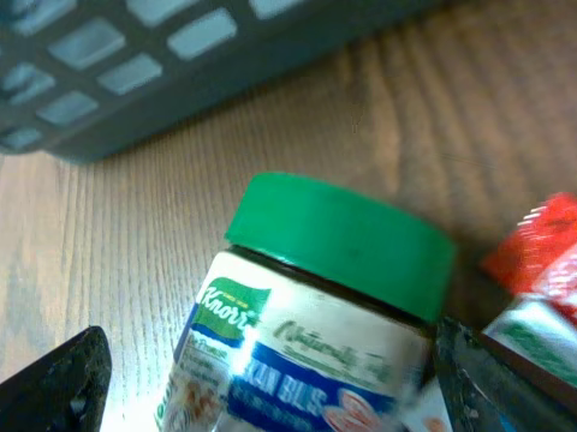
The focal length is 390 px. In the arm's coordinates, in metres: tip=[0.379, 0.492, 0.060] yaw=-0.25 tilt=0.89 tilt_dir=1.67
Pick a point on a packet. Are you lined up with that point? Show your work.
Packet: pixel (567, 262)
Where the gripper would land if lowered straight down: (262, 357)
Gap right in the image ≈ 0.080 m
Gap up in the image ≈ 0.028 m
Image right, in the arm's axes = (cos(yaw), sin(yaw)) = (cos(-0.25), sin(-0.25)) = (0.969, -0.247)
Image up, in the arm's axes = (-sin(yaw), cos(yaw)) = (0.247, 0.969)
Move = gap right × image right + gap up × image up = 0.080 × (0.969, -0.247) + 0.028 × (0.247, 0.969) = (0.084, 0.007) m
Target = tip + move = (0.379, 0.492) + (0.084, 0.007) = (0.463, 0.499) m
Length of the move = √(0.084² + 0.007²) = 0.084 m
Lined up (within 0.02 m)? 0.084 ≥ 0.02, so no
